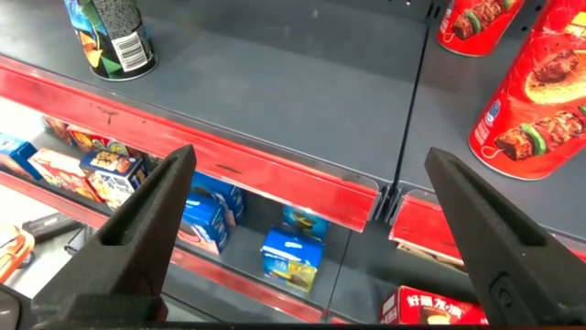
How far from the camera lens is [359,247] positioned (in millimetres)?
617

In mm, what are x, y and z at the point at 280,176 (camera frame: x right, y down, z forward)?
(-10, 10, 250)

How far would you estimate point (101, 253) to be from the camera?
0.235 feet

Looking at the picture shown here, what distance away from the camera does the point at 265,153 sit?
0.25 meters

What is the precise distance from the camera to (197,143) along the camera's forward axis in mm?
266

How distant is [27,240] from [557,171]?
126.7cm

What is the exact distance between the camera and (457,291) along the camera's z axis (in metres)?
0.56

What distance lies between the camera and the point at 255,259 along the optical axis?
22.77 inches

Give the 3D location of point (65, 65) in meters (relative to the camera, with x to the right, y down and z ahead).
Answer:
(-0.238, -0.104, 0.311)

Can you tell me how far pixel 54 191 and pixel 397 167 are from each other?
2.578 ft

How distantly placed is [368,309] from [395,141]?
41.3 centimetres

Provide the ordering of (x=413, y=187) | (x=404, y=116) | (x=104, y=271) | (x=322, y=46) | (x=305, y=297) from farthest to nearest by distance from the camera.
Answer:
(x=305, y=297) > (x=322, y=46) > (x=404, y=116) > (x=413, y=187) > (x=104, y=271)

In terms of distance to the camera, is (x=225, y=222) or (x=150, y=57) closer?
(x=150, y=57)

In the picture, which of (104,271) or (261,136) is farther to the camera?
(261,136)

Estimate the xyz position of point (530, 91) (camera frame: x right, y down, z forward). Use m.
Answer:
(0.153, -0.047, 0.190)

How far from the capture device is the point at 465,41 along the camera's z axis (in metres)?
0.33

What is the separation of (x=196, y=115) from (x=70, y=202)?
2.023 ft

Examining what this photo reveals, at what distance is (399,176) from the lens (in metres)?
0.23

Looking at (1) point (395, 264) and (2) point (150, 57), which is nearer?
(2) point (150, 57)

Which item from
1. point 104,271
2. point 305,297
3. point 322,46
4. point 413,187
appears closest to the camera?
point 104,271

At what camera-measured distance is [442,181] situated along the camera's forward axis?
0.11 meters

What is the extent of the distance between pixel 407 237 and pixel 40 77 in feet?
1.25

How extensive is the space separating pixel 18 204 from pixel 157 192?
53.86 inches
